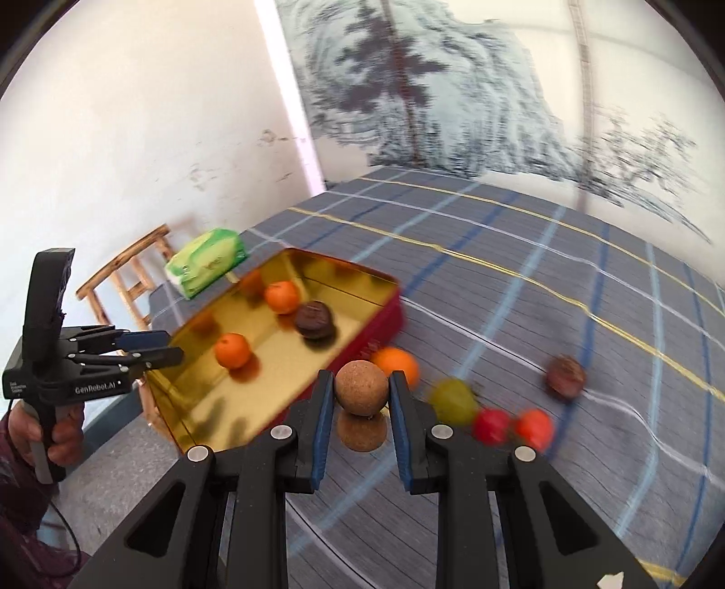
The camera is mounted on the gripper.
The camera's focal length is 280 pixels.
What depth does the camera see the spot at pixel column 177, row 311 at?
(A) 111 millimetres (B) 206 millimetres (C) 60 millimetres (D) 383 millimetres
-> D
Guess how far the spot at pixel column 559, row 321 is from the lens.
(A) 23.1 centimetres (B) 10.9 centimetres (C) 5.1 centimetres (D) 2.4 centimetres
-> A
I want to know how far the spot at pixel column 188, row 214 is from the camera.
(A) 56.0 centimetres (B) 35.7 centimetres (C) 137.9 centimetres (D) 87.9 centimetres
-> D
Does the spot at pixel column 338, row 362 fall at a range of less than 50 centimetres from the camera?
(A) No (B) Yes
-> B
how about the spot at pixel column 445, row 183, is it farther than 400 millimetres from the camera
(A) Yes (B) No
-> A
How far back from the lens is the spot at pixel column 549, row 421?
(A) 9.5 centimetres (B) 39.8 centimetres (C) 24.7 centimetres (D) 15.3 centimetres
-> D
